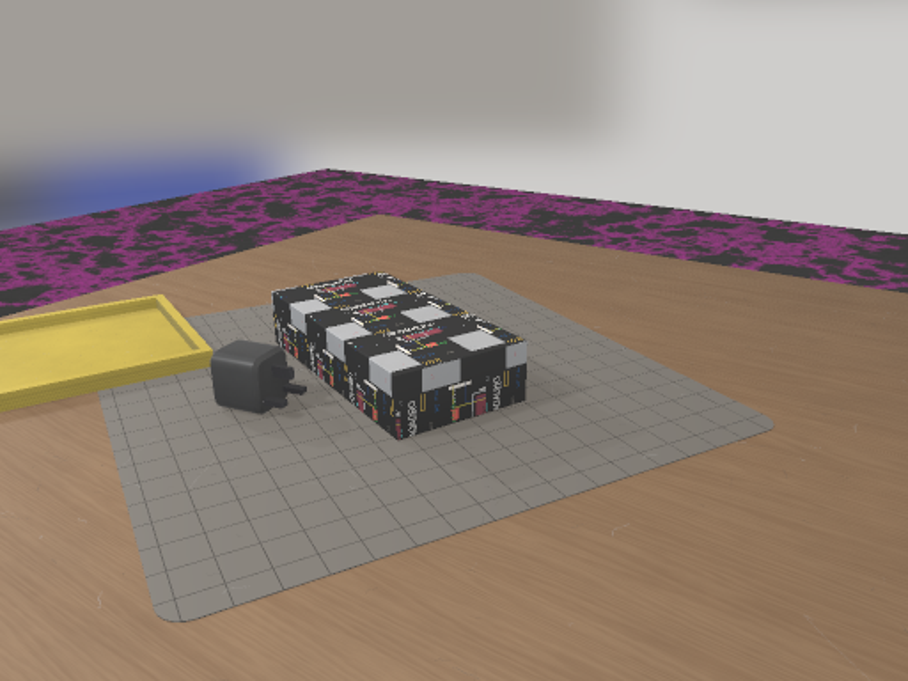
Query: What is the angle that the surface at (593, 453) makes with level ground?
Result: 0°.
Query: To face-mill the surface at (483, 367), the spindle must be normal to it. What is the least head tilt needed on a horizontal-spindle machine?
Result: 0°.
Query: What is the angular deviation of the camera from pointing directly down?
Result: 69°.
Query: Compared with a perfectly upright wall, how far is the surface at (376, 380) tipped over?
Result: 0°.
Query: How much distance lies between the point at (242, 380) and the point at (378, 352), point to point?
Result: 9 centimetres.
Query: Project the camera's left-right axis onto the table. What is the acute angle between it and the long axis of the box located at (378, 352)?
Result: 57°.
